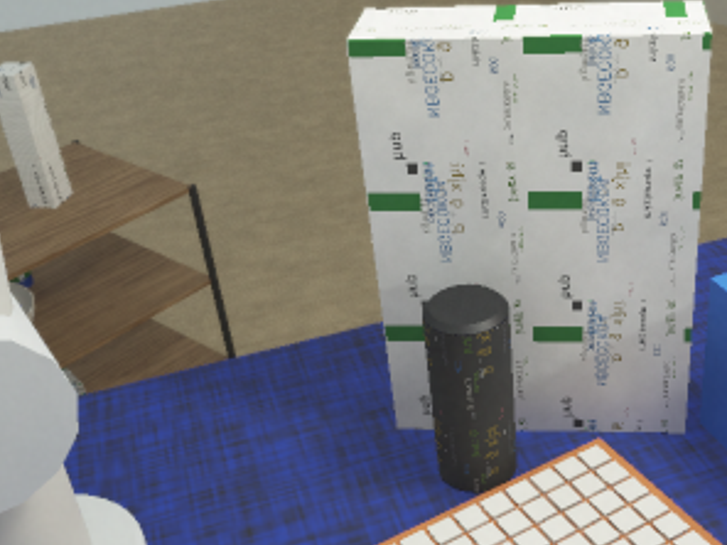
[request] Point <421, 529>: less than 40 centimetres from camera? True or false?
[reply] false
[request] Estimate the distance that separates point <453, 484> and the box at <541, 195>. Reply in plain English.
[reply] It's about 20 centimetres.
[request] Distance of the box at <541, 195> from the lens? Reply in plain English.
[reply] The camera is 62 centimetres from the box at <541, 195>.
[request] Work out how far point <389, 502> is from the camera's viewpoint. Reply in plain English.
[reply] Estimated at 67 centimetres.
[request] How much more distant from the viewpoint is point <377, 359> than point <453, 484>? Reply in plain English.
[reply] 14 centimetres farther.
